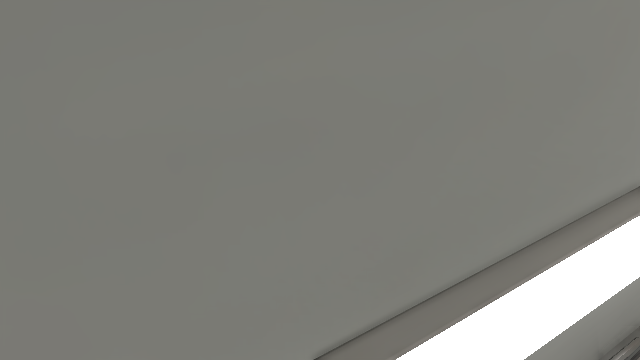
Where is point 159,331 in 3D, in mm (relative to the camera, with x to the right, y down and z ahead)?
(-78, 74, 182)

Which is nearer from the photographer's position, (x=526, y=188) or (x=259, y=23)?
(x=259, y=23)

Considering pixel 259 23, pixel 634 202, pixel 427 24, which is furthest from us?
pixel 634 202

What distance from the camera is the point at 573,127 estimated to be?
285 millimetres

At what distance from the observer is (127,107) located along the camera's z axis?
12.0cm

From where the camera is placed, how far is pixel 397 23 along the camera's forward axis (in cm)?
15.4

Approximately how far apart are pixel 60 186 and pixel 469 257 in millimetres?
298

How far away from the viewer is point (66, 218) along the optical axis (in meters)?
0.129

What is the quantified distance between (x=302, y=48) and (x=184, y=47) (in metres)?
0.042

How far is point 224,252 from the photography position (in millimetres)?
175

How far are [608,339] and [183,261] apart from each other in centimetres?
163.6

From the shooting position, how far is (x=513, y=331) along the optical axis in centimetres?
30.2

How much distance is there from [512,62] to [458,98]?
39 millimetres

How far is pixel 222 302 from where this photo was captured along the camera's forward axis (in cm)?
19.3

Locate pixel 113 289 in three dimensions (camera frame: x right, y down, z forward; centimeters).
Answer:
(-8.6, 4.6, 15.5)

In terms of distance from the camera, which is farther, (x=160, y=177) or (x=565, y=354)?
(x=565, y=354)

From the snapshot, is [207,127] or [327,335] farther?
[327,335]

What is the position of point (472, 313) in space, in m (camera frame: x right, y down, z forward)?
(0.128, 0.112, 0.312)

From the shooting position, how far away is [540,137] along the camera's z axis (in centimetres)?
26.7

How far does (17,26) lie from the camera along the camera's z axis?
0.316ft

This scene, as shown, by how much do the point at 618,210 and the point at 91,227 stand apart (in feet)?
1.659

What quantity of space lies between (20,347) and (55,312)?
2.0cm

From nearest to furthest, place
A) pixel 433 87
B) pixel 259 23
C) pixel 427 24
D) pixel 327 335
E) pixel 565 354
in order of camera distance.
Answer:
pixel 259 23 < pixel 427 24 < pixel 433 87 < pixel 327 335 < pixel 565 354
